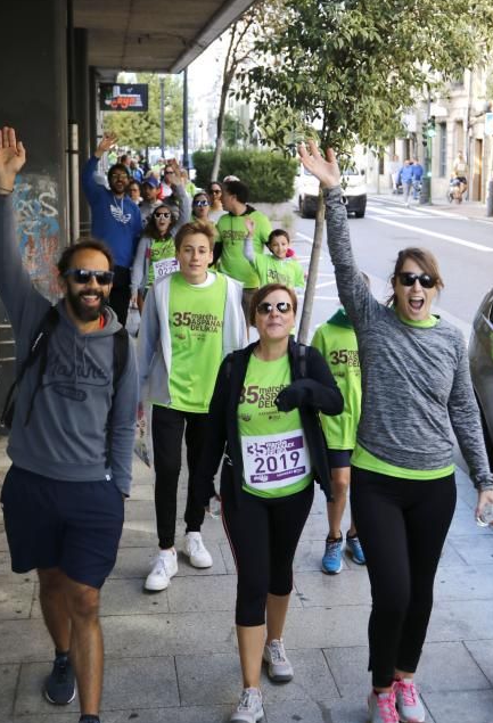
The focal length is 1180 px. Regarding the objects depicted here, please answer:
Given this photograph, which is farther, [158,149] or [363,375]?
[158,149]

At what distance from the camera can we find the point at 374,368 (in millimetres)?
4558

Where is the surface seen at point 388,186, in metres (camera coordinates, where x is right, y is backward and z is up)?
(8.10, -67.46, 9.97)

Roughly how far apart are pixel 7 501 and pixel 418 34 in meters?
6.47

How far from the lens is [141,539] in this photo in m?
6.99

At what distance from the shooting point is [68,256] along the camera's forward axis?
14.4 ft

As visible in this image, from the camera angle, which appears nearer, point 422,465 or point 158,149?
point 422,465

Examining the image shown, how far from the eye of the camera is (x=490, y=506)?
4.61 meters

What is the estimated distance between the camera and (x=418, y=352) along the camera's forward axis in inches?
178

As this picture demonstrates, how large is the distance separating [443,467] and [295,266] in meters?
6.06

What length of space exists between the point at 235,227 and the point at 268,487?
21.9 feet

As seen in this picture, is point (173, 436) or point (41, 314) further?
point (173, 436)

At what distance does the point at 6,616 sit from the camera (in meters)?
5.73

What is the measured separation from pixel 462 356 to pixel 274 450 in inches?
32.5

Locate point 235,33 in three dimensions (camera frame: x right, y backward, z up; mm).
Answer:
(-225, -23420, 6467)

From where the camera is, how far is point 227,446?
15.8 feet

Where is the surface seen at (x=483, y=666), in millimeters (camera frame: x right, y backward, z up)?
(1048, -5229, -1351)

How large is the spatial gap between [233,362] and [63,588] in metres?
1.12

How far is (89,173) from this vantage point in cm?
1186

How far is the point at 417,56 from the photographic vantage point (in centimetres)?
966

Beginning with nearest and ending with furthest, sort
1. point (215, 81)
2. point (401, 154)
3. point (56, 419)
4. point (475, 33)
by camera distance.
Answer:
point (56, 419), point (475, 33), point (215, 81), point (401, 154)

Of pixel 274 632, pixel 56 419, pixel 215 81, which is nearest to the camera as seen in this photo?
pixel 56 419

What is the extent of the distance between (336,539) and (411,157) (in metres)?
55.2
